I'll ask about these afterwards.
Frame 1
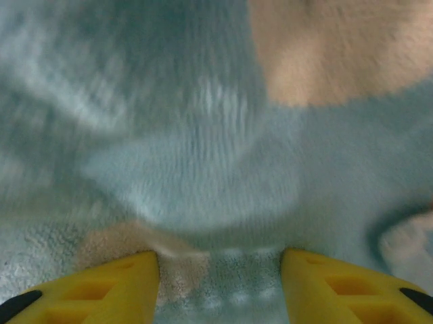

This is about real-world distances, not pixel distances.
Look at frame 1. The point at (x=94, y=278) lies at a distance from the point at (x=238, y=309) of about 57 millimeters.
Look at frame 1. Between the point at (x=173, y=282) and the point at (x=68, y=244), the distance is 39 millimeters.
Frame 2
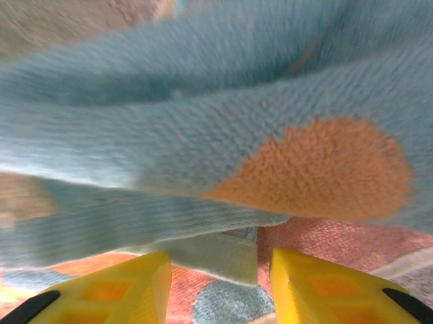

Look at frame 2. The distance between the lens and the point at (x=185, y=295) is 122 millimeters.
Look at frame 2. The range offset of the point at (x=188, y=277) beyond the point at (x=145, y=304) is 55 millimeters.
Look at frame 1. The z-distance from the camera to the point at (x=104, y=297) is 61 millimeters.
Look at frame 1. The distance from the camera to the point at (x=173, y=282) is 93 millimeters.
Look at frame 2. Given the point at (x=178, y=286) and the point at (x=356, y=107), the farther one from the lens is the point at (x=178, y=286).
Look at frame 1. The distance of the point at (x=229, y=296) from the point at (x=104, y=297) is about 52 millimeters.
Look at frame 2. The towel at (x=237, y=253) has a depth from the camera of 102 millimeters.
